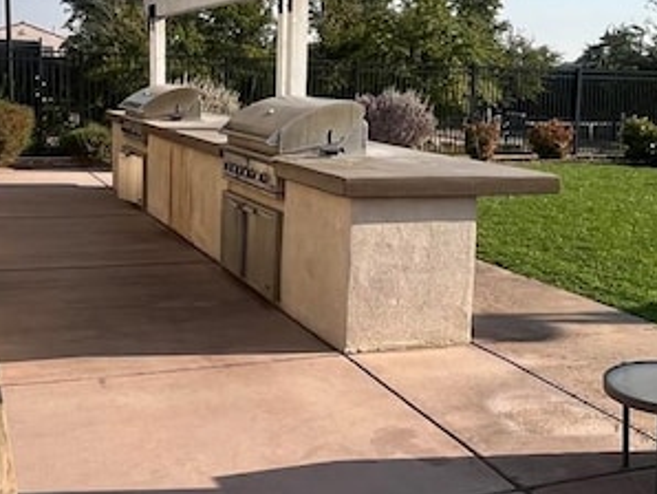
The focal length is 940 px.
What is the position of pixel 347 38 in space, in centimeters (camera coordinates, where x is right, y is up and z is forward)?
(47, 527, 2361)

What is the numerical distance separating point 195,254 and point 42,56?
11298 mm

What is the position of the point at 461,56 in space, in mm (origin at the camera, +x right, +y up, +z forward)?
(3226, 4622, 22690)

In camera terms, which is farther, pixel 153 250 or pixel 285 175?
pixel 153 250

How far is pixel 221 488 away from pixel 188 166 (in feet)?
17.9

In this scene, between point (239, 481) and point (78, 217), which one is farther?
point (78, 217)

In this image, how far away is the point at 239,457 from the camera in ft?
12.7

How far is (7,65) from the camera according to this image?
1746 cm

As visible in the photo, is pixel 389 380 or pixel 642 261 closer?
pixel 389 380

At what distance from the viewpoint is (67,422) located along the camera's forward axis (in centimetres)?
420

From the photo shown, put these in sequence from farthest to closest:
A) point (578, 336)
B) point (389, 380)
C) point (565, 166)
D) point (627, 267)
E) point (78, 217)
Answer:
point (565, 166)
point (78, 217)
point (627, 267)
point (578, 336)
point (389, 380)

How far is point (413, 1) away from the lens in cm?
2350

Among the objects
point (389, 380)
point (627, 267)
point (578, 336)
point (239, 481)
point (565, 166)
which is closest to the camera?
point (239, 481)

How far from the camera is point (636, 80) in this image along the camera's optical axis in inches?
844

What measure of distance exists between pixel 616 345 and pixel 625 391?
227cm

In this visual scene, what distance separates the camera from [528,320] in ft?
20.6

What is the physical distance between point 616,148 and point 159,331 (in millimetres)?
16300

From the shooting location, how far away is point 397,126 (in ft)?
53.1

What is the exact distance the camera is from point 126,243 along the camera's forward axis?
8.57m

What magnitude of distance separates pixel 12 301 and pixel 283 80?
402 centimetres

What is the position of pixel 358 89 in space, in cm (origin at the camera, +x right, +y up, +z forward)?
(61, 322, 1915)

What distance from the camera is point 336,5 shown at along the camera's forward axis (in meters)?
24.8

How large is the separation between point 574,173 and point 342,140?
9877 mm
